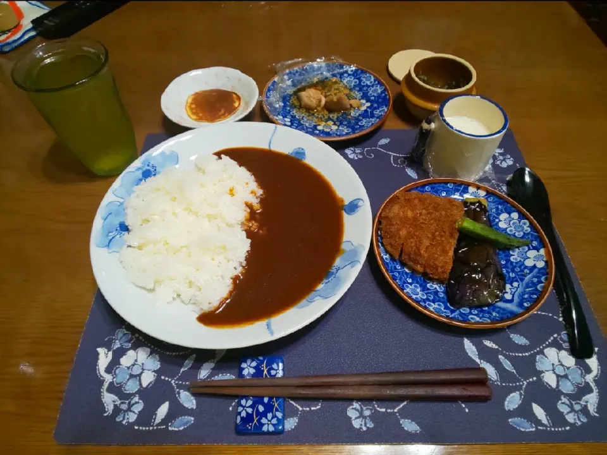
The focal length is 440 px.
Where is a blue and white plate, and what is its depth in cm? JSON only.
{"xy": [181, 313], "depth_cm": 32.4}
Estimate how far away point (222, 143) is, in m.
0.436
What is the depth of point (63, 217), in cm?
41.4
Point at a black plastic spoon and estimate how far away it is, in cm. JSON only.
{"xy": [563, 281], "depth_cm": 34.9}
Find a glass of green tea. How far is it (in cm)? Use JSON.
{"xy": [79, 101], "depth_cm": 37.7}
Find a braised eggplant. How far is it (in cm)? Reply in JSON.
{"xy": [475, 265], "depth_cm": 34.6}
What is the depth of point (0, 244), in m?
0.397
